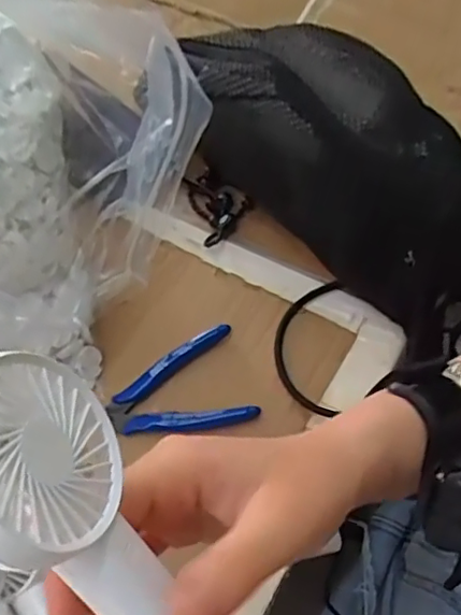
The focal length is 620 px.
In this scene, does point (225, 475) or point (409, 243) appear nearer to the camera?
point (225, 475)

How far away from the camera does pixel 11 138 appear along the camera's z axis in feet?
1.335

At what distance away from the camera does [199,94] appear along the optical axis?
39.3 cm

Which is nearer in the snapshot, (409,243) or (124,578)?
(124,578)

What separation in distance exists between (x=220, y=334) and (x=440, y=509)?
0.212 m

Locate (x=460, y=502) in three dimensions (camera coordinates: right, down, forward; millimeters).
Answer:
(95, 80, 242)

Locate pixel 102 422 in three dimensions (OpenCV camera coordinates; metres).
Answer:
(-0.039, 0.036, 0.190)

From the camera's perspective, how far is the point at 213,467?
21.1cm

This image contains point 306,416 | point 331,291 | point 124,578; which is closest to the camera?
point 124,578

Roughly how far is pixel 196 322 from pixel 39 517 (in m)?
0.297

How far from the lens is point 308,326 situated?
431 mm

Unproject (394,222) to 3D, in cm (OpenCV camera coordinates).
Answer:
(10.5, -5.1, 40.7)

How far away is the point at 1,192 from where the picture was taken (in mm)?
392

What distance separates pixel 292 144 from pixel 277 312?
10.6 cm

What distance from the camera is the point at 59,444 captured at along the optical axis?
0.173 metres

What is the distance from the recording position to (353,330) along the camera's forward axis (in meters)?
0.427

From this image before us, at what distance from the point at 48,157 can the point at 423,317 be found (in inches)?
10.23

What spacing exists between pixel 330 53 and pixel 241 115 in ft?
0.293

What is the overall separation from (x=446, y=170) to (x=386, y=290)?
0.276ft

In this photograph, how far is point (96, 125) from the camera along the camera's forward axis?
1.496 ft

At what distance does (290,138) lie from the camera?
418 mm

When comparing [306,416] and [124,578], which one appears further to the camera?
[306,416]

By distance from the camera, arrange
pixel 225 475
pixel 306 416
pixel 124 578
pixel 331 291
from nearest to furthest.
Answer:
pixel 124 578, pixel 225 475, pixel 306 416, pixel 331 291
